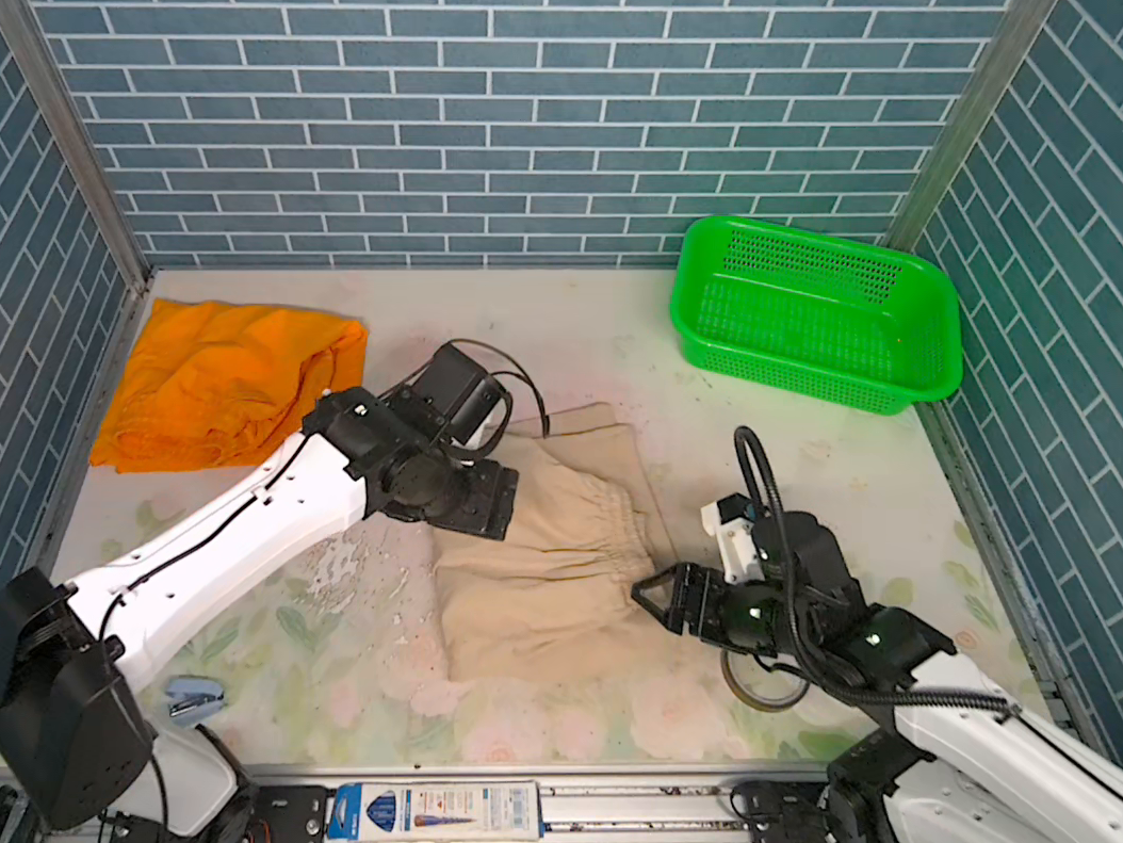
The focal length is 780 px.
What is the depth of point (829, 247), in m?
1.176
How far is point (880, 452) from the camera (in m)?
1.052
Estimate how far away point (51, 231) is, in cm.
106.3
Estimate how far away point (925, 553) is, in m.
0.950
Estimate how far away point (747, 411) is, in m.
1.081
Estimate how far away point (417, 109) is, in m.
1.062
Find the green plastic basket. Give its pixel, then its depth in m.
(840, 323), 1.180 m
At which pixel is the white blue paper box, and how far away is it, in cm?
(358, 812), 75.3 cm
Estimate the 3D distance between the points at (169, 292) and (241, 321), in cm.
17.8
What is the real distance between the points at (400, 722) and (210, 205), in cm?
78.5
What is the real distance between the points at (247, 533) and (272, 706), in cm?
44.7
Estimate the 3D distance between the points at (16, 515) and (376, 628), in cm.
47.9
